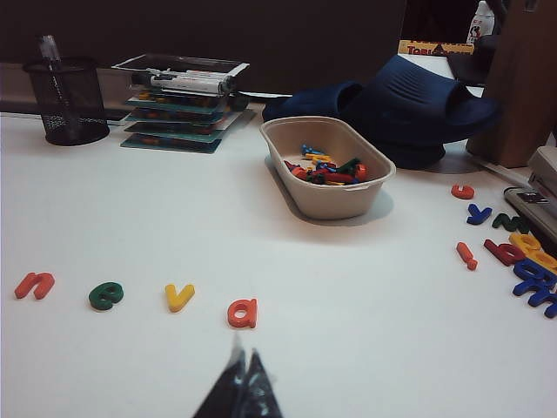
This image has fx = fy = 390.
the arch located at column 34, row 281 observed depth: 314 mm.
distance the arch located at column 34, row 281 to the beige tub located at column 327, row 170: 293 mm.
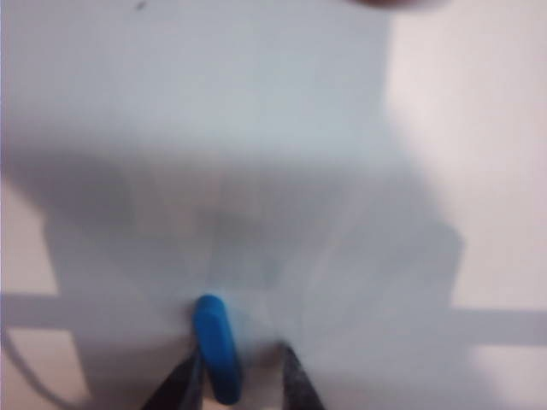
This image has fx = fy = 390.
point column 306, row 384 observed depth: 82 mm.
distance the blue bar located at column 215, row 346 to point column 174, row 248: 25 mm.
